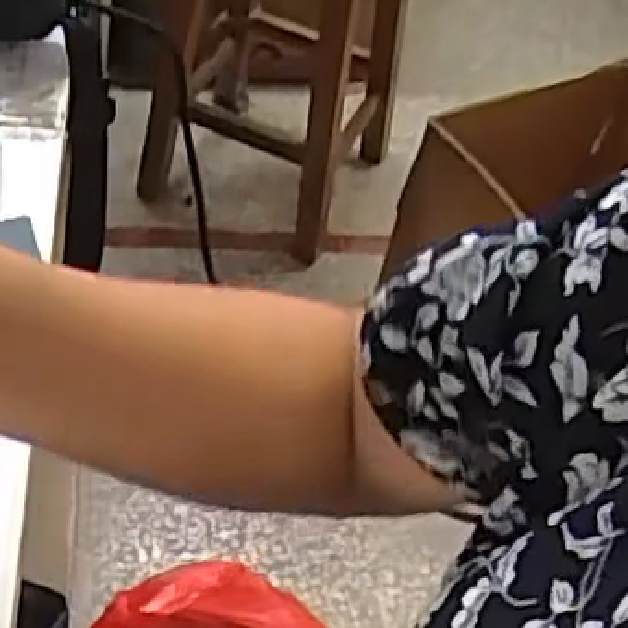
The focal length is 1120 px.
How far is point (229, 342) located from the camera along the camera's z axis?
0.396 meters

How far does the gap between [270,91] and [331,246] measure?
0.301 m

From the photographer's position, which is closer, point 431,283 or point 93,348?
point 93,348

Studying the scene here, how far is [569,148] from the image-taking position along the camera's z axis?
1433mm

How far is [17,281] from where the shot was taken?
327mm

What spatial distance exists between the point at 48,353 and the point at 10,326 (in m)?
0.019

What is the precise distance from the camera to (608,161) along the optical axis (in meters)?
1.457

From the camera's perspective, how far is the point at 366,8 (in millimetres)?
1445

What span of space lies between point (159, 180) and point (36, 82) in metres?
1.157

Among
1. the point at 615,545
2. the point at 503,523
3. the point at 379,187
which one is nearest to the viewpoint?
the point at 615,545

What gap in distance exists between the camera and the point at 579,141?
1436 mm

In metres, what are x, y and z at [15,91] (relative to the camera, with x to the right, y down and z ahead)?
(-0.171, -0.128, 0.631)

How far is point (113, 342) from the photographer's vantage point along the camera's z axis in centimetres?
35.8

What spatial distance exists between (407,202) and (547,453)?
3.674 ft

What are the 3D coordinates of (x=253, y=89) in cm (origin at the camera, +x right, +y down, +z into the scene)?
(-9.4, -34.3, 172.9)

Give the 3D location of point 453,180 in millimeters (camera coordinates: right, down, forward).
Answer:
(176, -171, 1477)

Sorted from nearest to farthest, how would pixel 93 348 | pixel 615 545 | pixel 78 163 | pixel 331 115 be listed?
pixel 615 545, pixel 93 348, pixel 78 163, pixel 331 115

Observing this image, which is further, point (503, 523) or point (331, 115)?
point (331, 115)

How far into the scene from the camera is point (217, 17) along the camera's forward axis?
164.2 centimetres

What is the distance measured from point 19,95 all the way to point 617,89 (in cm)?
95.5

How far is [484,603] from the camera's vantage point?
1.143 feet

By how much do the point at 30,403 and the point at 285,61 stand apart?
1.449 meters
